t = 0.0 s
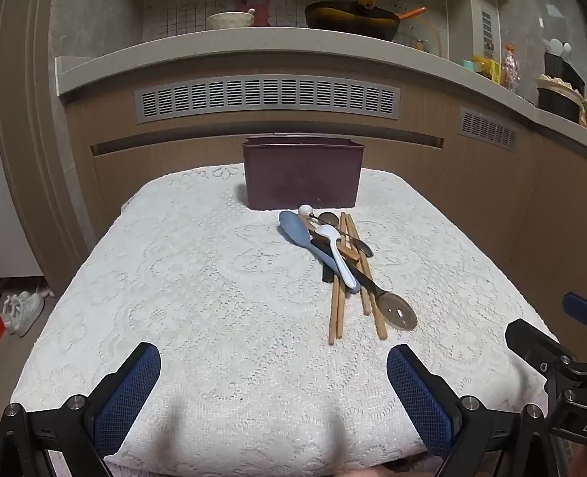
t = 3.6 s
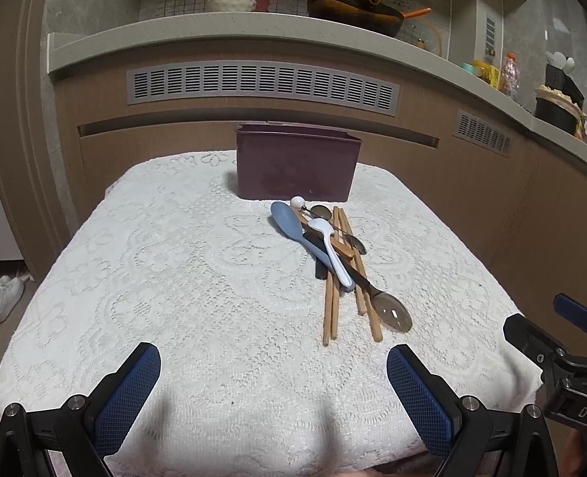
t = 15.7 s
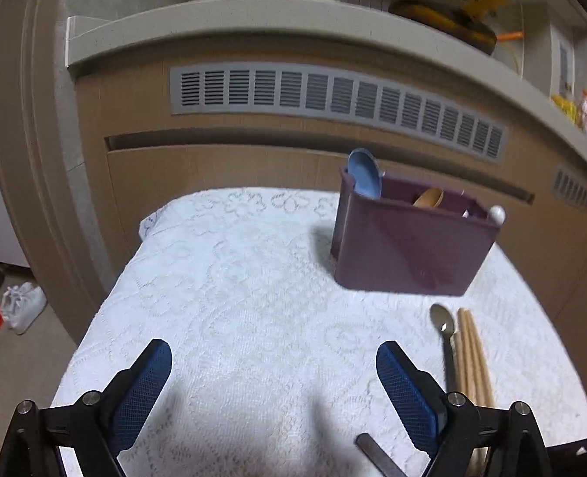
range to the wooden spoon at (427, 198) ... 25.3 cm
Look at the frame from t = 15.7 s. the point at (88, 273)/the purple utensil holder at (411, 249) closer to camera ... the purple utensil holder at (411, 249)
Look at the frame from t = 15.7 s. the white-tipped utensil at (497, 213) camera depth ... 22.7 cm
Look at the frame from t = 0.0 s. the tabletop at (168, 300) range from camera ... 24.3 cm
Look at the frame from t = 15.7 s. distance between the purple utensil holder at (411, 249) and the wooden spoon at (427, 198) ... 5.8 cm
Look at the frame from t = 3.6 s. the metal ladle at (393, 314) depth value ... 23.3 cm
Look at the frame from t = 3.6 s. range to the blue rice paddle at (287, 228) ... 32.6 cm
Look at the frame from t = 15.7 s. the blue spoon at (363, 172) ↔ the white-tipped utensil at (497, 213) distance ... 15.9 cm
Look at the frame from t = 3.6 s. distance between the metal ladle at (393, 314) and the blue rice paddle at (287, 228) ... 16.0 cm
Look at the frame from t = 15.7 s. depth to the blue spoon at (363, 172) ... 27.9 cm
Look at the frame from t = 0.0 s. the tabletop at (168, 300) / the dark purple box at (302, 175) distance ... 26.2 cm
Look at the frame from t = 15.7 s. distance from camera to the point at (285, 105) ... 36.3 cm
